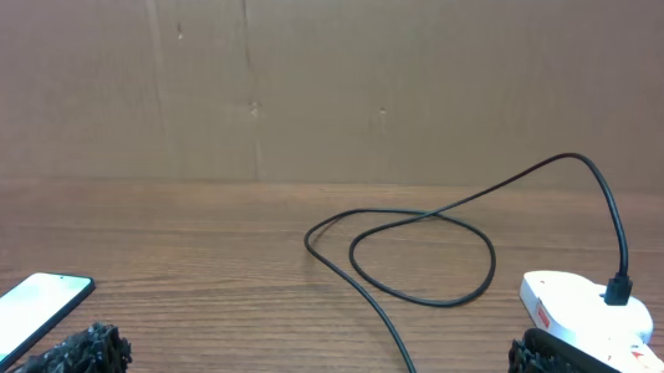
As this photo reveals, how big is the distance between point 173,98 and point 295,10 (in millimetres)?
225

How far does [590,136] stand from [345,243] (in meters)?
0.394

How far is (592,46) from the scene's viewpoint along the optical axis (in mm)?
539

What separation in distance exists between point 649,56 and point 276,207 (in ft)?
1.749

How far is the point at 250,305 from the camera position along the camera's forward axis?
0.378 metres

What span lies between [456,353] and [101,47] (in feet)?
2.019

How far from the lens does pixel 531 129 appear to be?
587 millimetres

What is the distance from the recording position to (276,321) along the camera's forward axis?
1.175ft

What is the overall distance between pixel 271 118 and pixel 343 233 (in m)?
0.220

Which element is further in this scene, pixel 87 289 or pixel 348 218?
pixel 348 218

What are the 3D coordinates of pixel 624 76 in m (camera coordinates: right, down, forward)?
(0.392, -0.147, 0.550)

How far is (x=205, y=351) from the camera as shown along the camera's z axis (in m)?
0.326

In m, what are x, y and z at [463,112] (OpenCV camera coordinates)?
(0.187, -0.106, 0.585)

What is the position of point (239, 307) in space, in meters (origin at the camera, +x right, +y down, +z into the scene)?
(-0.088, 0.115, 0.376)

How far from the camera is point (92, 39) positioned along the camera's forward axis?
0.584 metres

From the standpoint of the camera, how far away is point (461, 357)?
0.320 meters

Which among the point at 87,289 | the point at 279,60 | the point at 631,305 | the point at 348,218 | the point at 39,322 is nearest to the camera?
the point at 631,305

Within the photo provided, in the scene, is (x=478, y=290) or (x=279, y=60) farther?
(x=279, y=60)

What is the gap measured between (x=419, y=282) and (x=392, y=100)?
0.930 ft

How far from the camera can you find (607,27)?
0.529 meters

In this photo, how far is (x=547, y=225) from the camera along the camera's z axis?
0.511 meters

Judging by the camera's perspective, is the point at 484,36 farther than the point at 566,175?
No

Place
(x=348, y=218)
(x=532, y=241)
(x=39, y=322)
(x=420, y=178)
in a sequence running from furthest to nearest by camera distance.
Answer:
(x=420, y=178) → (x=348, y=218) → (x=532, y=241) → (x=39, y=322)
